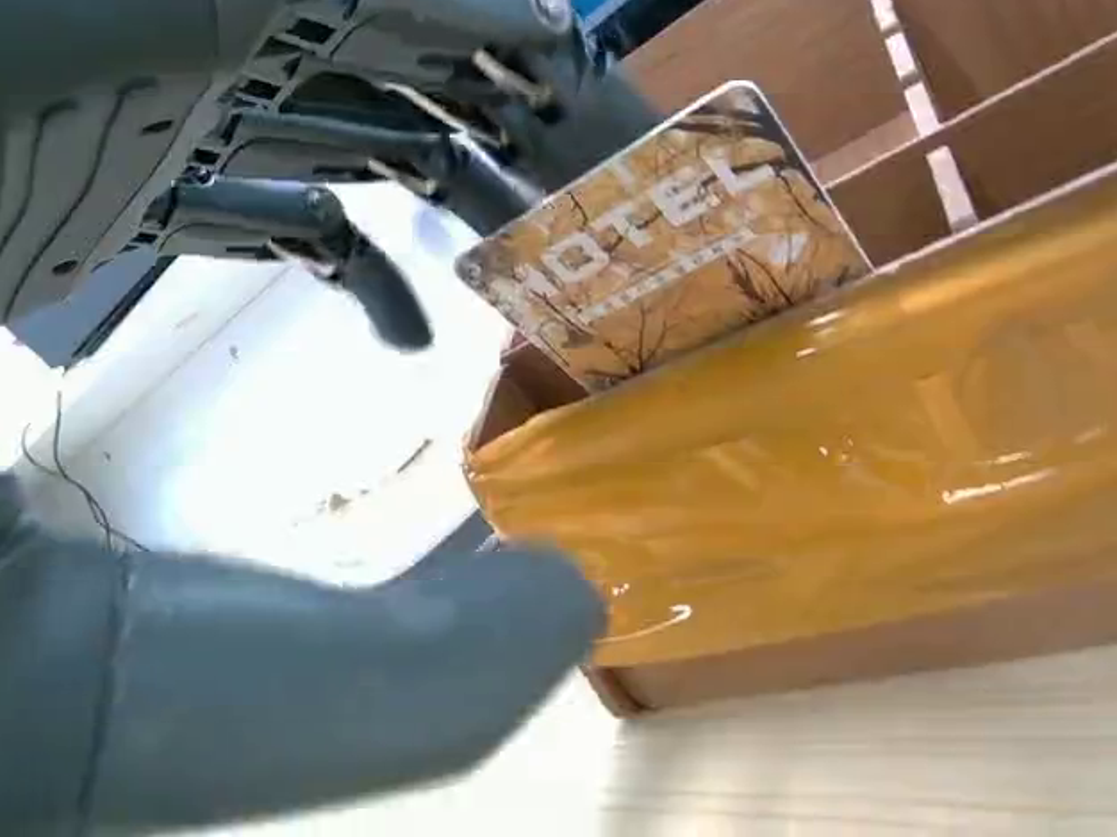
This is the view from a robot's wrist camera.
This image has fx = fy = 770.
How far into the scene is the word hotel, counting from the camera? Reply in plain English.
About 117 millimetres.
what length is the word hotel
Reply in plain English.
I'd guess 54 millimetres.
